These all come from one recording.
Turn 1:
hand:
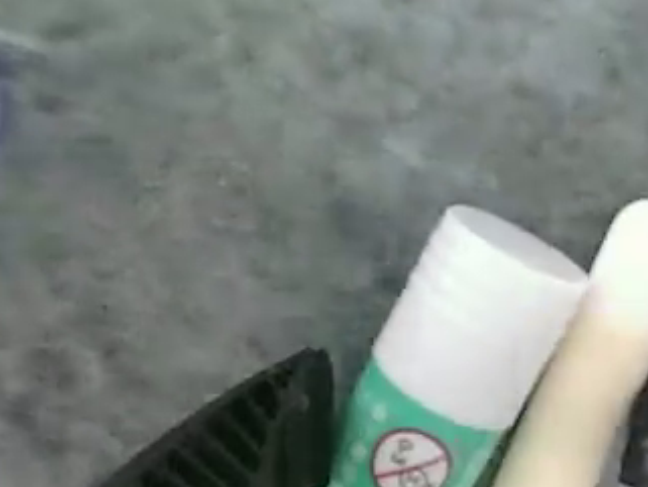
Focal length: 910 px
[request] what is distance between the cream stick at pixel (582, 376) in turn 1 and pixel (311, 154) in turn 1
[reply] 4.7 centimeters.
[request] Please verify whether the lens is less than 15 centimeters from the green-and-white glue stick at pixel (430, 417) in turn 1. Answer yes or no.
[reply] Yes.
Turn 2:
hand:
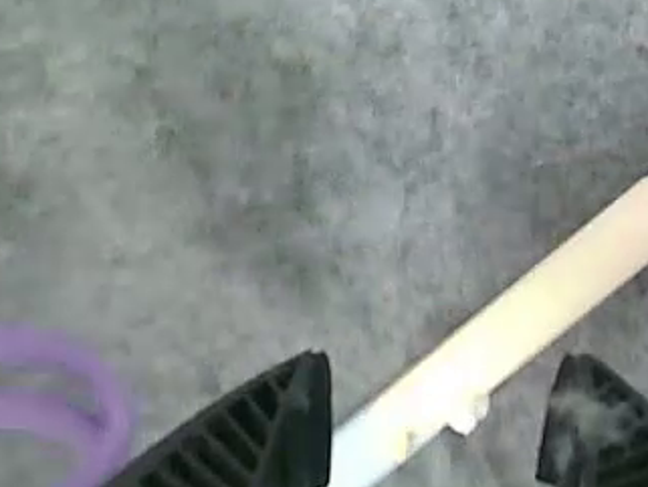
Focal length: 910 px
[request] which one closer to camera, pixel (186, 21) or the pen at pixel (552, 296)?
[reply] The pen at pixel (552, 296).
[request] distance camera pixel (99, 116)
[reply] 19.3 centimeters.
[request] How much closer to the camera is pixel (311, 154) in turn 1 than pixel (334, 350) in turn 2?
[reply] 5.0 centimeters.
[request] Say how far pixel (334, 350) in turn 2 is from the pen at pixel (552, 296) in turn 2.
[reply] 4.4 centimeters.
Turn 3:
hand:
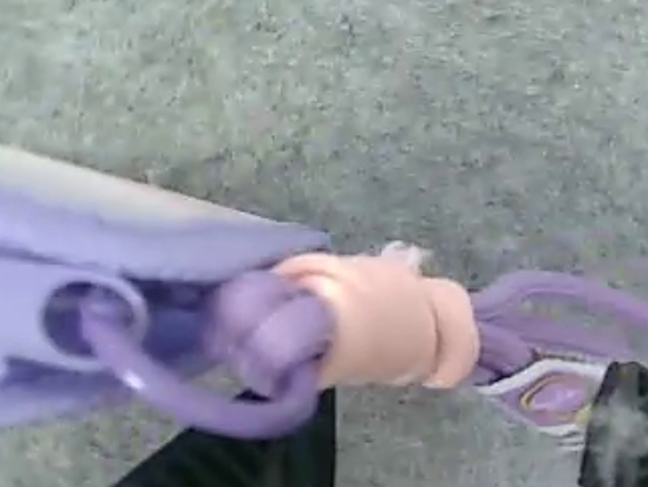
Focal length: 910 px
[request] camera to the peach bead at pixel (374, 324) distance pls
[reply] 10.1 centimeters.
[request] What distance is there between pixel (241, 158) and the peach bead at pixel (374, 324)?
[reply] 19.9 centimeters.
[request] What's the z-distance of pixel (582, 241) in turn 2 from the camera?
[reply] 16.0 centimeters.
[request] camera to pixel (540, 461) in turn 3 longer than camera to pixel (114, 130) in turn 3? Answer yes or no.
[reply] No.
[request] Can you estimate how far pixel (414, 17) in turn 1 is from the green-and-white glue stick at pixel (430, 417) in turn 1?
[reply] 5.2 centimeters.
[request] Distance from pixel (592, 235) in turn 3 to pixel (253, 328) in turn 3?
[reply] 19.3 centimeters.
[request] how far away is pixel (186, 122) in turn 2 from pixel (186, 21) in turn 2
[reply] 2.1 centimeters.
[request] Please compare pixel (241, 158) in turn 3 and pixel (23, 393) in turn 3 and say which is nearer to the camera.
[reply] Pixel (23, 393) in turn 3.
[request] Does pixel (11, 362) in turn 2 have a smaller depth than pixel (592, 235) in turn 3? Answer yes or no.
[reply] Yes.
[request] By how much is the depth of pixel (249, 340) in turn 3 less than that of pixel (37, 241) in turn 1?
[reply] 4.8 centimeters.
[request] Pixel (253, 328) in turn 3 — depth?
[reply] 9.2 centimeters.
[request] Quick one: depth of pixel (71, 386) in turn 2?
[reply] 19.3 centimeters.
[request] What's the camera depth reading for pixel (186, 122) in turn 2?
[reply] 18.8 centimeters.
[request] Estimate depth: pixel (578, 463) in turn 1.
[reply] 11.6 centimeters.
